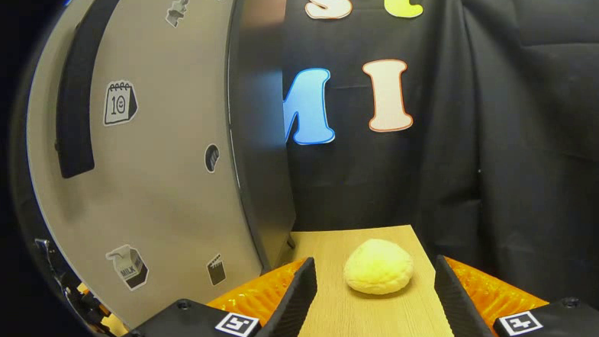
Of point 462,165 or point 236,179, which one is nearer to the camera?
point 236,179

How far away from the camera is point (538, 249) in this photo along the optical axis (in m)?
0.440

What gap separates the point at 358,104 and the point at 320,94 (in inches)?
5.50

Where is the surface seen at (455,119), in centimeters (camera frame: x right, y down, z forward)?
(54.0, -20.3, 72.1)

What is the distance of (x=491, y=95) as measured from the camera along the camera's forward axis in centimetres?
57.9

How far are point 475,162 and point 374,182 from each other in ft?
1.258

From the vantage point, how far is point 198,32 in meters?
0.264

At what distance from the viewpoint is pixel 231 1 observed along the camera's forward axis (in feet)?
1.027

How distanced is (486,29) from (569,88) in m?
0.403

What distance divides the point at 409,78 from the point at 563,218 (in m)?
0.754

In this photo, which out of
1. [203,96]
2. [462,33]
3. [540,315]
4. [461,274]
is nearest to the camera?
[540,315]

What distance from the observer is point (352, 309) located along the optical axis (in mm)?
458

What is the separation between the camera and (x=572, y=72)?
27.7cm

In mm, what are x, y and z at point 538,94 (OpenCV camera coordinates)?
(650, -248, 411)

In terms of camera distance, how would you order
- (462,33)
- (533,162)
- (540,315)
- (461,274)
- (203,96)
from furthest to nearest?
(462,33) > (533,162) > (203,96) > (461,274) > (540,315)

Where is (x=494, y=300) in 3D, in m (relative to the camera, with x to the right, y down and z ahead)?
(0.078, 0.069, 0.067)

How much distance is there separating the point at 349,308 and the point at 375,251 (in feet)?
0.551

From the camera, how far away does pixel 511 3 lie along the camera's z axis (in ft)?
1.273

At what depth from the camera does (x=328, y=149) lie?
2.791 feet

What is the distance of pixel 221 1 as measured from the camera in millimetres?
288

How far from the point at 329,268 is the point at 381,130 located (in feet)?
1.801

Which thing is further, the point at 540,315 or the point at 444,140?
the point at 444,140

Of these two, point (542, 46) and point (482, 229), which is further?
point (482, 229)
